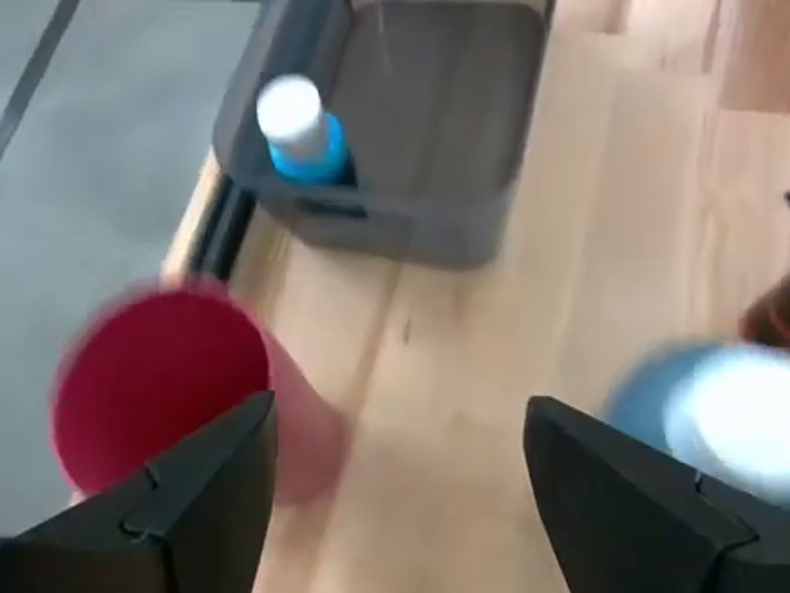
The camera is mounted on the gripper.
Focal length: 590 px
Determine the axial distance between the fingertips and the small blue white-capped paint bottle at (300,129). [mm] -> The small blue white-capped paint bottle at (300,129) is 157 mm ahead.
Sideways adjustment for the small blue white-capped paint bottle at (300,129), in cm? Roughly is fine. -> That's 3 cm to the left.
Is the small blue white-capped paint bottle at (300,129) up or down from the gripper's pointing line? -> In the gripper's own frame, the vertical direction toward the small blue white-capped paint bottle at (300,129) is up.
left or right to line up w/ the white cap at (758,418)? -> Confirmed: right.
